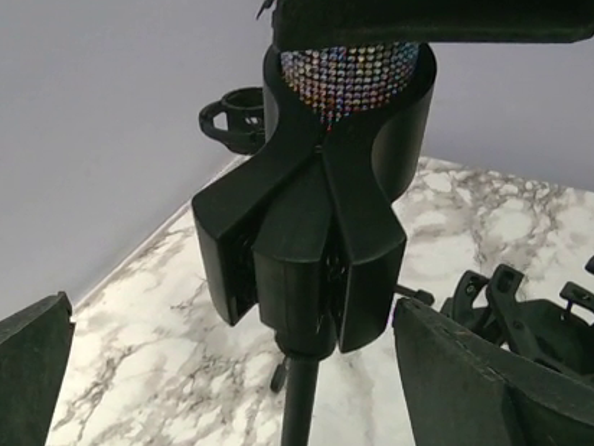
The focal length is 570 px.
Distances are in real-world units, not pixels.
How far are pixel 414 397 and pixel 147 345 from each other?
0.416 metres

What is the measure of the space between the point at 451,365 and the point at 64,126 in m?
0.463

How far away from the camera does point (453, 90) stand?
2.779 ft

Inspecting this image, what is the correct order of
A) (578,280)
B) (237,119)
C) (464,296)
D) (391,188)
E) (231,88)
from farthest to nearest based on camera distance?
(231,88), (578,280), (237,119), (464,296), (391,188)

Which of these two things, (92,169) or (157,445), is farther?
(92,169)

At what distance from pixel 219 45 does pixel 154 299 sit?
13.85 inches

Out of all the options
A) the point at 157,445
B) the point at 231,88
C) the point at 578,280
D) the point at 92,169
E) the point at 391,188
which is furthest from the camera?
the point at 231,88

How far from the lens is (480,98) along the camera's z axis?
83.8 centimetres

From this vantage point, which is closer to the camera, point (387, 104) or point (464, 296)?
point (387, 104)

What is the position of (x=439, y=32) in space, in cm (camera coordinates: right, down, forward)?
(3.2, -4.3, 13.0)

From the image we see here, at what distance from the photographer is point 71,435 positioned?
0.419 meters

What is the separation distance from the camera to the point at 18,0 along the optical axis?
0.411 meters

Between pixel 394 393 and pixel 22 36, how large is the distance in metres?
0.415

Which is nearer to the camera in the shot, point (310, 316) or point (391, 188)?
point (310, 316)

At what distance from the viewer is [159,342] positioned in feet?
1.675

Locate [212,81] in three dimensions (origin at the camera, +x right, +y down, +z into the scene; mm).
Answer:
(-110, -182, 730)

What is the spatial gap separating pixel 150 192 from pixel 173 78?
13.3 centimetres

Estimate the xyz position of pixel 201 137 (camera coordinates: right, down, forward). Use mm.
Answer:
(-127, -111, 739)

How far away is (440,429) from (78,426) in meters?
0.391

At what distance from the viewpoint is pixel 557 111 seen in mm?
810

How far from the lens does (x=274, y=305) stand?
0.139 m

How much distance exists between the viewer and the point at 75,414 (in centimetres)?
43.5

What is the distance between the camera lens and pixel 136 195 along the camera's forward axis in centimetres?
62.4
